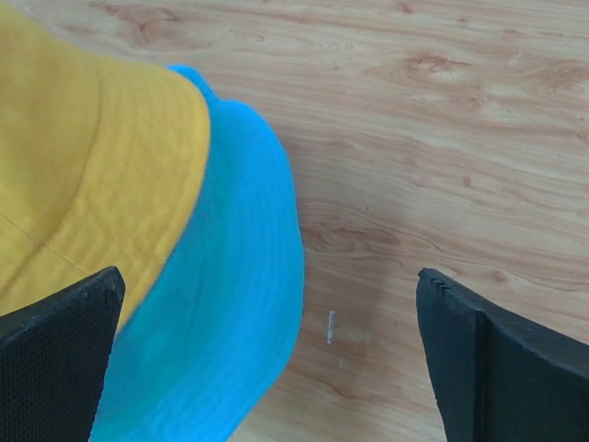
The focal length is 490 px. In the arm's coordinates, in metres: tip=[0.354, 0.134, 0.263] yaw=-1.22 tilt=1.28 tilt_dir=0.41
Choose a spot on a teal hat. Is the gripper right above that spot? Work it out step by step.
Teal hat: pixel (205, 340)
Spot straight below the gripper: (344, 369)
Offset right in the image ≈ -0.062 m
Offset up in the image ≈ 0.001 m
Image right, in the arm's axes = (cos(yaw), sin(yaw)) = (cos(-1.22), sin(-1.22)) = (0.344, -0.939)
Image up, in the arm's axes = (-sin(yaw), cos(yaw)) = (0.939, 0.344)
Move = offset right × image right + offset up × image up = -0.062 × (0.344, -0.939) + 0.001 × (0.939, 0.344) = (-0.020, 0.059) m
Goal = tip + move = (0.354, 0.134) + (-0.020, 0.059) = (0.334, 0.193) m
Distance to move = √((-0.020)² + 0.059²) = 0.062 m
Lined up (within 0.02 m)? 0.062 ≥ 0.02, so no
